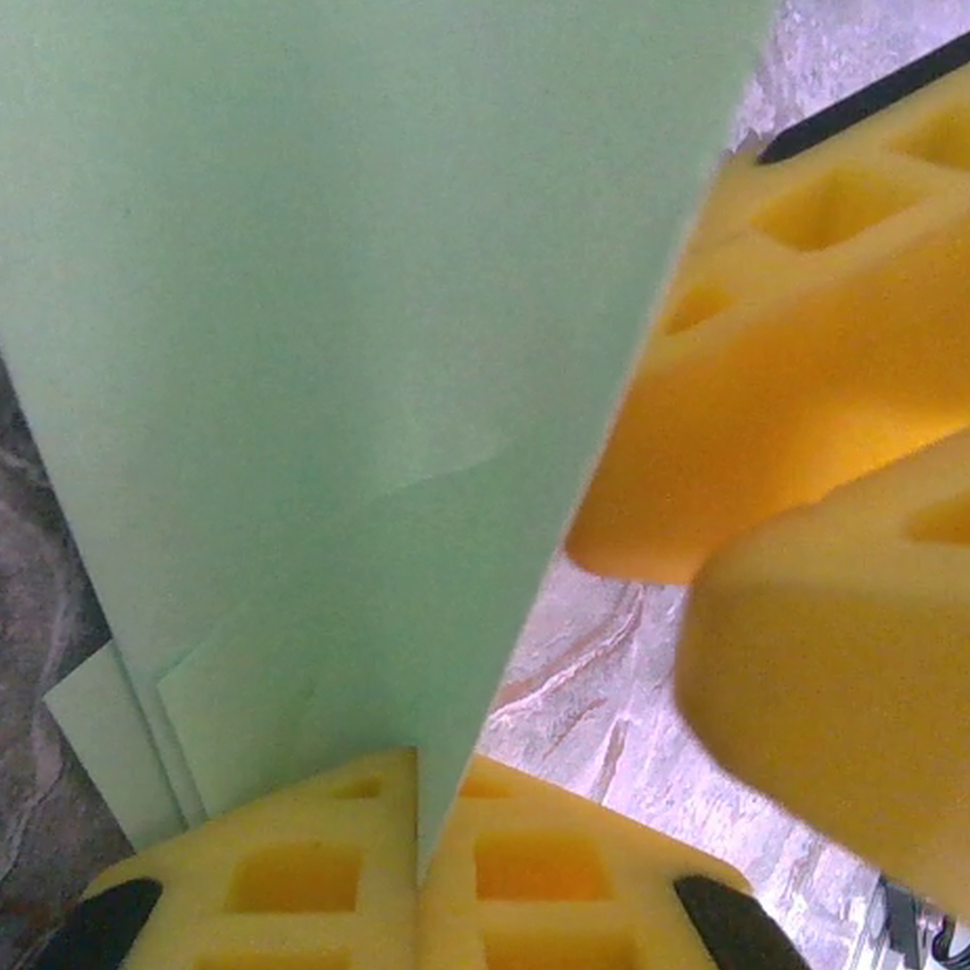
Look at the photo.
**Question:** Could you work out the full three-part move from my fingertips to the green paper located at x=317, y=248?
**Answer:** 8 mm left, 60 mm up, 1 mm forward.

